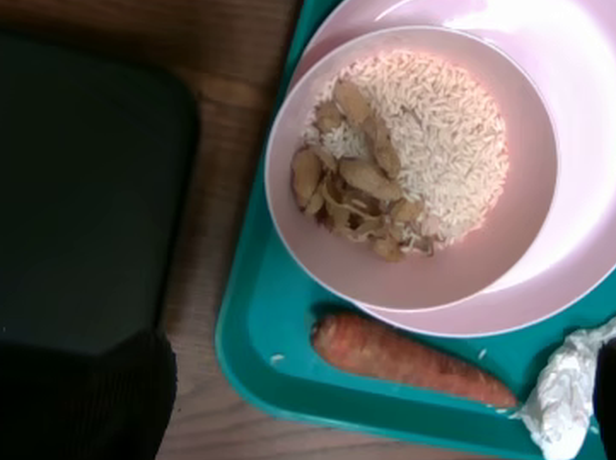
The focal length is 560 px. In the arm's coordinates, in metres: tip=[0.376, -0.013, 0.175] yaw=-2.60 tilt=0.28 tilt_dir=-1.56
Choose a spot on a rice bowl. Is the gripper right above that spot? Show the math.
Rice bowl: pixel (412, 171)
Where the gripper would land: (336, 166)
Error right in the image ~ 0.033 m
Error up in the image ~ -0.003 m
Image right, in the arm's axes = (cos(yaw), sin(yaw)) = (cos(-2.60), sin(-2.60)) = (-0.857, -0.516)
Image up, in the arm's axes = (-sin(yaw), cos(yaw)) = (0.516, -0.857)
Move = error right * image right + error up * image up = 0.033 * (-0.857, -0.516) + (-0.003) * (0.516, -0.857) = (-0.030, -0.014) m
Target = tip + move = (0.376, -0.013) + (-0.030, -0.014) = (0.346, -0.027) m
Length of the move = sqrt((-0.030)**2 + (-0.014)**2) = 0.033 m
Lined up (within 0.02 m)? 0.033 >= 0.02, so no
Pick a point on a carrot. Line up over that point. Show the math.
Carrot: pixel (403, 363)
Where the gripper would land: (336, 166)
Error right in the image ~ 0.034 m
Error up in the image ~ -0.103 m
Image right, in the arm's axes = (cos(yaw), sin(yaw)) = (cos(-2.60), sin(-2.60)) = (-0.857, -0.516)
Image up, in the arm's axes = (-sin(yaw), cos(yaw)) = (0.516, -0.857)
Move = error right * image right + error up * image up = 0.034 * (-0.857, -0.516) + (-0.103) * (0.516, -0.857) = (-0.082, 0.071) m
Target = tip + move = (0.376, -0.013) + (-0.082, 0.071) = (0.294, 0.058) m
Length of the move = sqrt((-0.082)**2 + 0.071**2) = 0.108 m
Lined up before the move (within 0.02 m)? 0.108 >= 0.02, so no
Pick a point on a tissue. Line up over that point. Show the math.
Tissue: pixel (574, 387)
Where the gripper would land: (336, 166)
Error right in the image ~ 0.127 m
Error up in the image ~ -0.128 m
Image right, in the arm's axes = (cos(yaw), sin(yaw)) = (cos(-2.60), sin(-2.60)) = (-0.857, -0.516)
Image up, in the arm's axes = (-sin(yaw), cos(yaw)) = (0.516, -0.857)
Move = error right * image right + error up * image up = 0.127 * (-0.857, -0.516) + (-0.128) * (0.516, -0.857) = (-0.175, 0.044) m
Target = tip + move = (0.376, -0.013) + (-0.175, 0.044) = (0.201, 0.031) m
Length of the move = sqrt((-0.175)**2 + 0.044**2) = 0.180 m
Lined up before the move (within 0.02 m)? 0.180 >= 0.02, so no
